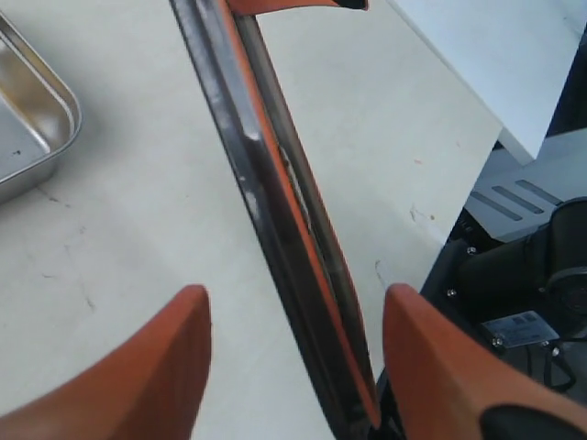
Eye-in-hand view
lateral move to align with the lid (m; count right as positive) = -0.018
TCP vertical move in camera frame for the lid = up
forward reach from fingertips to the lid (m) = 0.016
